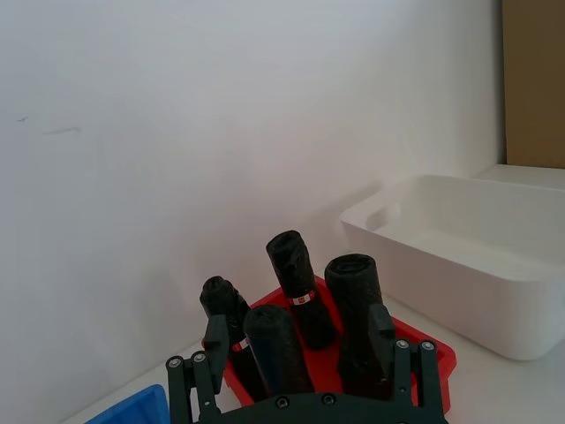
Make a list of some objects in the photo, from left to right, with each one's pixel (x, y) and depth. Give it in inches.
- black cylindrical roll: [218, 296], 13.9 in
- black cylindrical roll: [273, 339], 10.8 in
- black cylindrical roll: [288, 253], 15.4 in
- red plastic bin: [321, 365], 17.0 in
- black cylindrical roll: [351, 280], 12.2 in
- white plastic bin: [485, 261], 20.5 in
- brown cardboard box: [534, 31], 27.2 in

